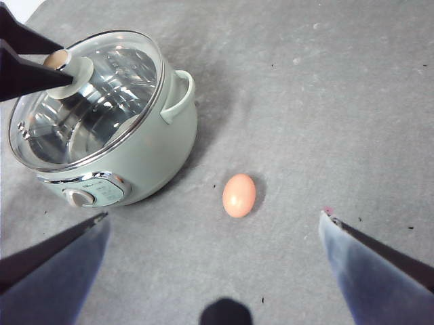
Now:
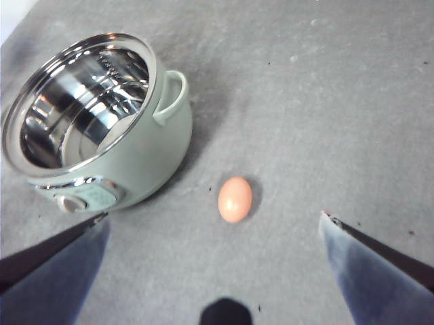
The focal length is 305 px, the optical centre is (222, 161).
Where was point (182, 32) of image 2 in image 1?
[187, 35]
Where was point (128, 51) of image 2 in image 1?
[136, 51]
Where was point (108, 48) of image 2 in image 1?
[115, 48]
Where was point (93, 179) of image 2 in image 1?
[101, 173]
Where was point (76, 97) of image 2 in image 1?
[84, 96]
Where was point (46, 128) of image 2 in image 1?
[55, 124]
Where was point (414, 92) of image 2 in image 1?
[413, 93]
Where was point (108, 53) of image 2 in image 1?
[115, 53]
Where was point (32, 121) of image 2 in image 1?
[42, 117]
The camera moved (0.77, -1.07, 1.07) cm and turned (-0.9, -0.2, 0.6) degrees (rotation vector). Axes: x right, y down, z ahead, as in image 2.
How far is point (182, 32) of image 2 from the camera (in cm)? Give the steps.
Same point in image 1: (187, 35)
Lens distortion: small
With the camera's turn undone = (187, 35) rotated by (0.9, 0.2, -0.6) degrees = (186, 30)
Disparity in x = 186 − 182 = 4 px, too small to triangulate
Depth by eye ≈ 61.3 cm
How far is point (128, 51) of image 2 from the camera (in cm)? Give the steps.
Same point in image 1: (136, 51)
Lens distortion: small
With the camera's turn undone = (136, 51) rotated by (0.9, 0.2, -0.6) degrees = (135, 47)
Disparity in x = 135 − 128 = 7 px, too small to triangulate
Depth by eye ≈ 41.4 cm
